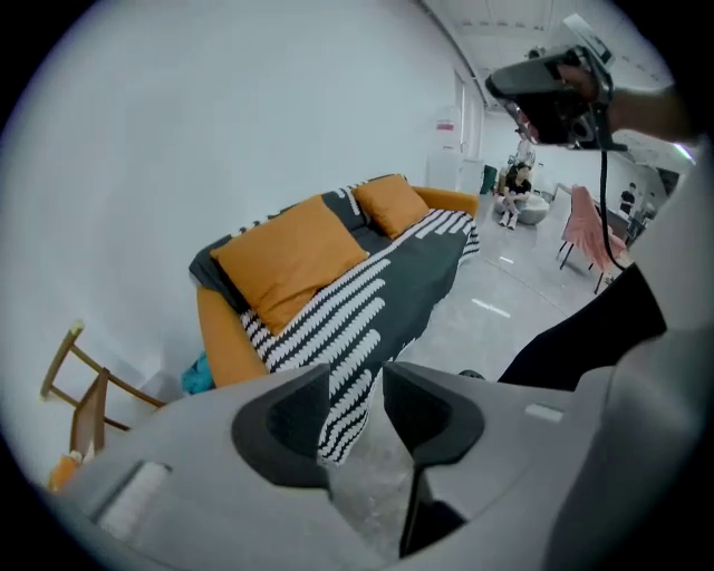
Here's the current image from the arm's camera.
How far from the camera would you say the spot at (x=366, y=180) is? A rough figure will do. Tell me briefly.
In camera coordinates, the spot at (x=366, y=180) has a depth of 104 centimeters.
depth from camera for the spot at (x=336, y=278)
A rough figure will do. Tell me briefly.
The estimated depth of the spot at (x=336, y=278) from the camera is 70 centimeters.
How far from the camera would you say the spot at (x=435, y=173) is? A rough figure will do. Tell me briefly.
The depth of the spot at (x=435, y=173) is 159 centimeters.
